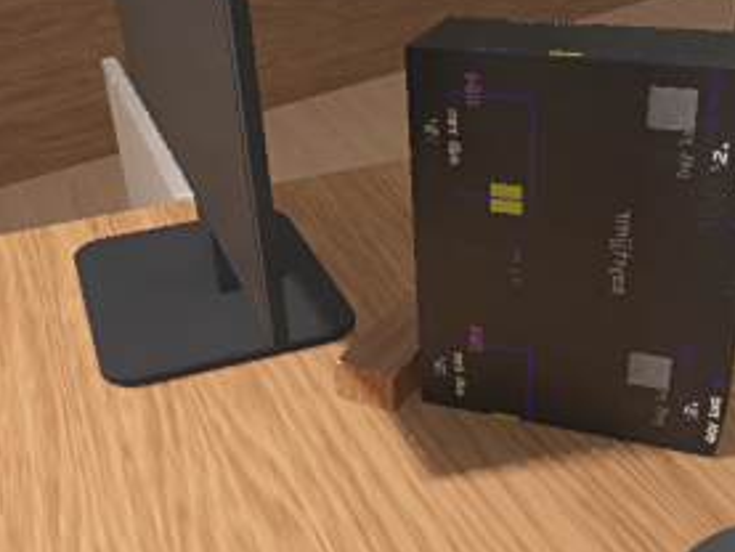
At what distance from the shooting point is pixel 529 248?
1.766ft

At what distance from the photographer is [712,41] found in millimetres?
493

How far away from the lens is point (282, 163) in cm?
286.0

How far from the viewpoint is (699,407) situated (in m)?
0.538

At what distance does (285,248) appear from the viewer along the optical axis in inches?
31.21

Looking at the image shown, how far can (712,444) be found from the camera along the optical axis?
1.786ft

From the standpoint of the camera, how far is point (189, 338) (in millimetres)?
681

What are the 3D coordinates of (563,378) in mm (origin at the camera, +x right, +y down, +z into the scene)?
(108, 56, 565)

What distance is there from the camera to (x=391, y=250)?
80.0cm

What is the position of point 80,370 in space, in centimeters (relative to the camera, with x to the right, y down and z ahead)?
(-18.4, 6.1, 67.4)

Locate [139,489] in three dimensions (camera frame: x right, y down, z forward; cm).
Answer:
(-12.3, 11.5, 55.9)

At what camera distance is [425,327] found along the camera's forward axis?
589 mm
